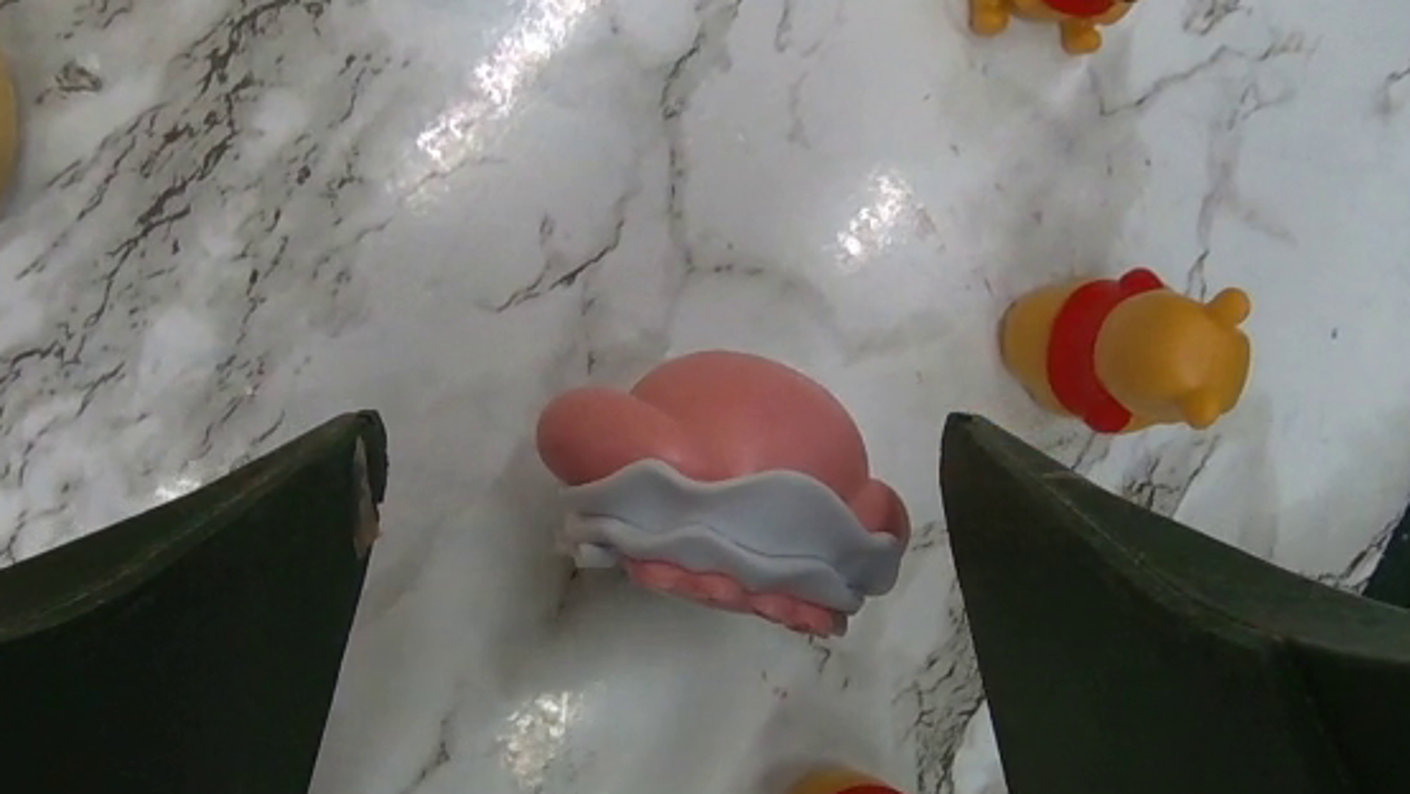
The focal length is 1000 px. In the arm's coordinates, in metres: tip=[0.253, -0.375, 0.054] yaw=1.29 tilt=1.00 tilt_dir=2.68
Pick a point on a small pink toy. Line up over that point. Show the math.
Small pink toy: pixel (721, 482)
Where the gripper would land: (659, 440)
Offset right in the image: about 0.004 m
Offset up in the image: about -0.005 m
Image right, in the arm's axes = (cos(yaw), sin(yaw)) = (cos(1.29), sin(1.29)) = (0.277, 0.961)
Image up, in the arm's axes = (-sin(yaw), cos(yaw)) = (-0.961, 0.277)
Move = offset right * image right + offset up * image up = 0.004 * (0.277, 0.961) + (-0.005) * (-0.961, 0.277) = (0.006, 0.002) m
Goal = tip + move = (0.253, -0.375) + (0.006, 0.002) = (0.259, -0.373) m
Distance to move = sqrt(0.006^2 + 0.002^2) = 0.006 m
Lined up before the move (within 0.02 m)? 0.006 < 0.02, so yes
